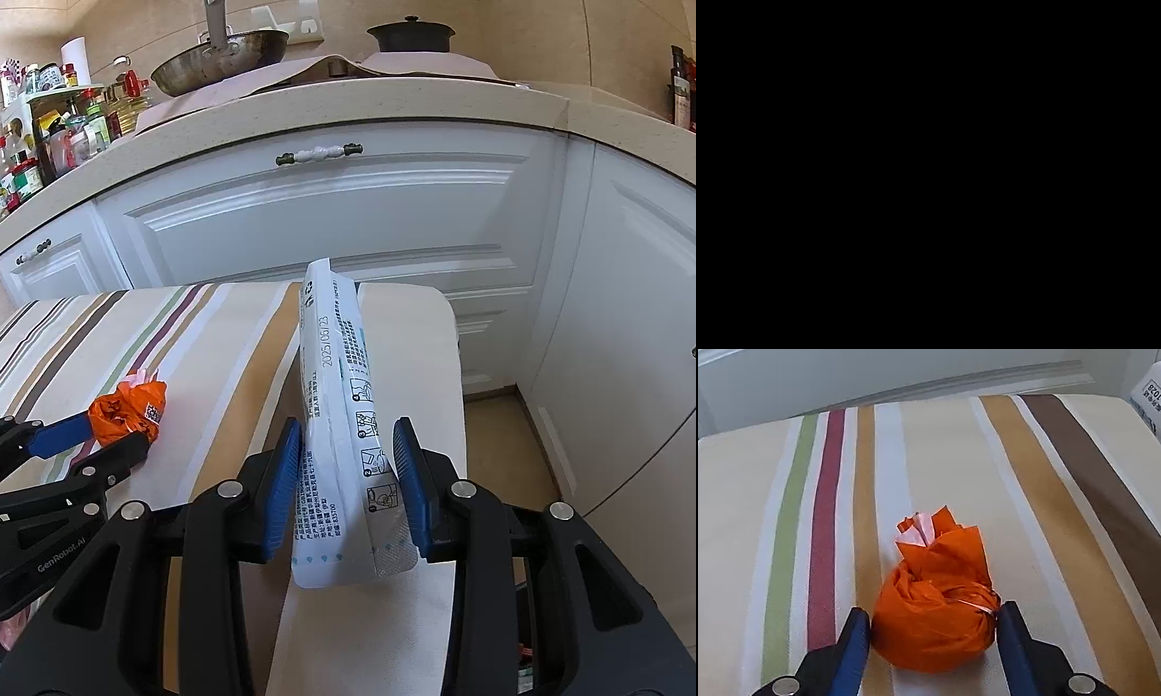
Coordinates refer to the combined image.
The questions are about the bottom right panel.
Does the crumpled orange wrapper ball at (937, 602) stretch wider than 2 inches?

No

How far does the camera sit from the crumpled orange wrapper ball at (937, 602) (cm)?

The camera is 11 centimeters from the crumpled orange wrapper ball at (937, 602).

